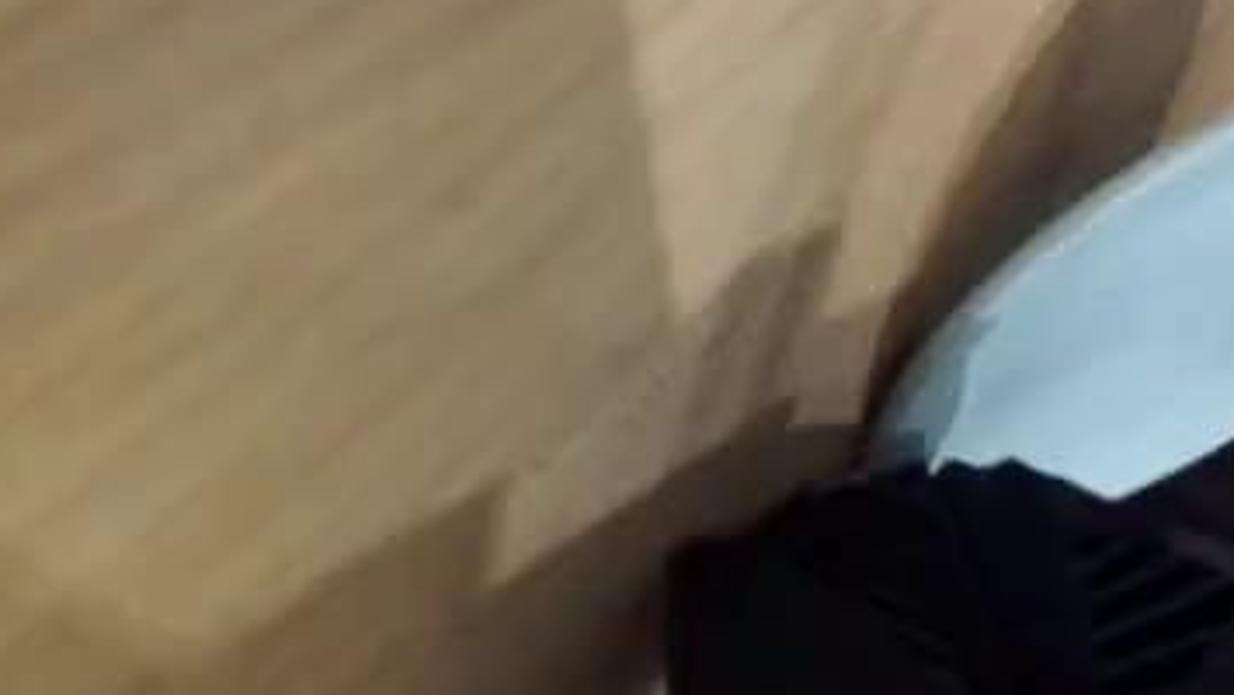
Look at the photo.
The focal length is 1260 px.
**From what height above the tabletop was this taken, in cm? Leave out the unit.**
5

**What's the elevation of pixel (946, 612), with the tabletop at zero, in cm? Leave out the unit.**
3

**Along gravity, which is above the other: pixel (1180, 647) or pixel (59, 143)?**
pixel (1180, 647)

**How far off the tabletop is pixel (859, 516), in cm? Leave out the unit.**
2

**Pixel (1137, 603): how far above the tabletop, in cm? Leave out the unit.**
5

